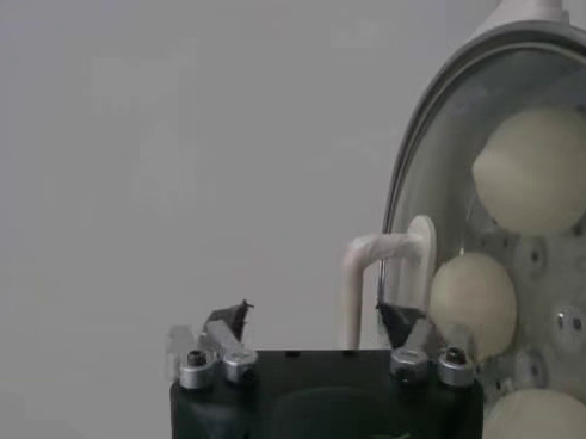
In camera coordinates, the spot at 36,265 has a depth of 494 millimeters.
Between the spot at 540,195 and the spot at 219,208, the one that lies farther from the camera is the spot at 219,208.
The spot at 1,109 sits 509 millimeters from the camera.
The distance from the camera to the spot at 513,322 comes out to 253 millimeters.
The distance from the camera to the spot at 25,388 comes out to 480 millimeters.
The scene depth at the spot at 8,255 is 492 millimeters.
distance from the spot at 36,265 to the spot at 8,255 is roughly 36 millimeters
